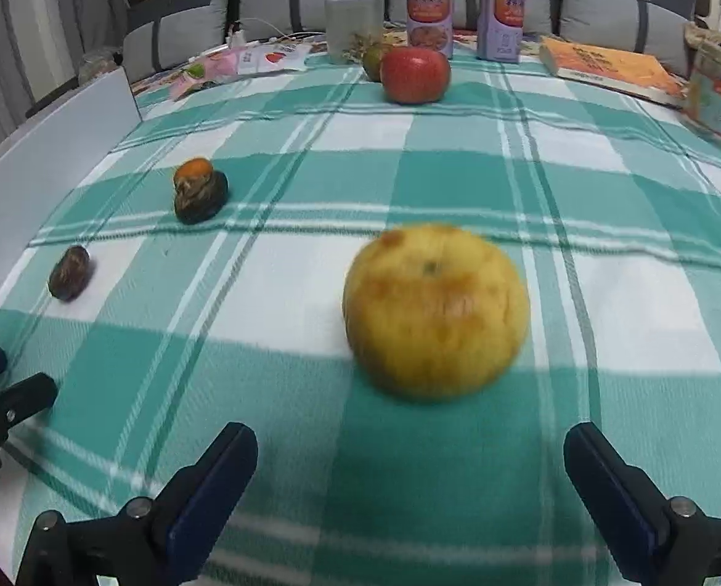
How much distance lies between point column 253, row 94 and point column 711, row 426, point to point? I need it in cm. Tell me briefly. Looks like 53.0 cm.
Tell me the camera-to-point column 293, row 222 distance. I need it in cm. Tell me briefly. I'd say 22.0 cm.
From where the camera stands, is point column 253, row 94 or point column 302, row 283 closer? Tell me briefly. Point column 302, row 283 is nearer.
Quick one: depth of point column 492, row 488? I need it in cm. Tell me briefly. Maybe 11.0 cm.
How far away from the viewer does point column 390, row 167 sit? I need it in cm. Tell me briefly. That's 24.9 cm.
